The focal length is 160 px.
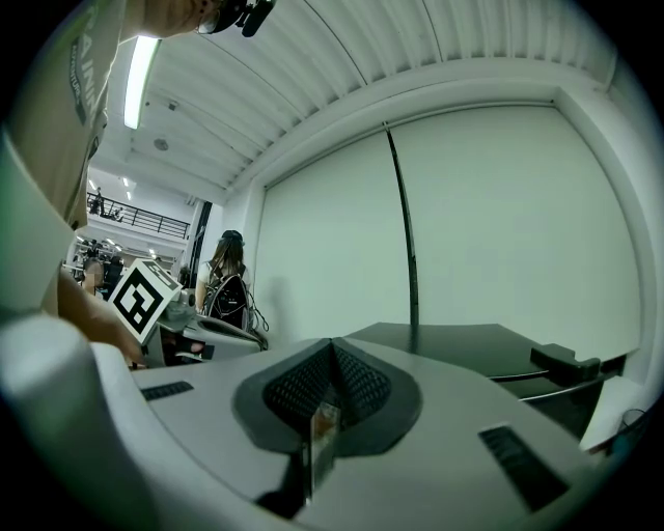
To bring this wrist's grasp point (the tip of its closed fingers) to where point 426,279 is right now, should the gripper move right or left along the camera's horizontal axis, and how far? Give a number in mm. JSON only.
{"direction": "right", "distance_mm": 559}

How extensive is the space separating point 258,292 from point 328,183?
4.673 feet

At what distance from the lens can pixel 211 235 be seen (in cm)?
275.2

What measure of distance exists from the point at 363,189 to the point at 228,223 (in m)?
2.183

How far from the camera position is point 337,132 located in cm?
131.0

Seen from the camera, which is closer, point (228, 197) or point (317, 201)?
point (317, 201)

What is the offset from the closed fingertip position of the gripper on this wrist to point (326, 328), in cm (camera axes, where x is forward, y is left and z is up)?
(101.3, 4.4, -45.2)

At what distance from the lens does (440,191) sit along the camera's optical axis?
0.853 m

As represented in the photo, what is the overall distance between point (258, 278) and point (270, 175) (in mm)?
1407

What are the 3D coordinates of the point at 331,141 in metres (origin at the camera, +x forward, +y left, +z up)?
(1.419, 0.017, 1.263)

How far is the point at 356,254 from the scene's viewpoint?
110.1cm

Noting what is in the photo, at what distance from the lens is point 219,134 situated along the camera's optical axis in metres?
1.392

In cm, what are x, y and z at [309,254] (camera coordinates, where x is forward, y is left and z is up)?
(135.8, 20.5, 5.7)

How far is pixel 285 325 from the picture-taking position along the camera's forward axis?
1365 mm

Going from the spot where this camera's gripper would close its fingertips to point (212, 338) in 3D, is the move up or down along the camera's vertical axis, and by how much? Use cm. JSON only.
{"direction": "down", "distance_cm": 4.0}

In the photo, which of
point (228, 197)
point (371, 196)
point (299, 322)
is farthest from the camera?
point (228, 197)

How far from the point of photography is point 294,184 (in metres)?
1.744

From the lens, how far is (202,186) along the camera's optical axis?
221.0 centimetres

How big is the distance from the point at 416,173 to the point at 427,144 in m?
0.301

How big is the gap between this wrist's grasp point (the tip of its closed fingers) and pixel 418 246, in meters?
0.965

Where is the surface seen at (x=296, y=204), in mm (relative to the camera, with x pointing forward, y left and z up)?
(1619, 400, 610)

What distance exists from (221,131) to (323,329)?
2518 mm

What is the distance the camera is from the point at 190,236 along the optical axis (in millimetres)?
5256

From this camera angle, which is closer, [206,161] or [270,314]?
[270,314]

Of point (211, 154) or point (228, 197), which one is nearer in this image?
point (211, 154)

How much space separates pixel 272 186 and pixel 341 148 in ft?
3.796

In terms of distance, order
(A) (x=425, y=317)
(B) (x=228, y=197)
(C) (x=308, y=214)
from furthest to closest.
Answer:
(B) (x=228, y=197) > (C) (x=308, y=214) > (A) (x=425, y=317)
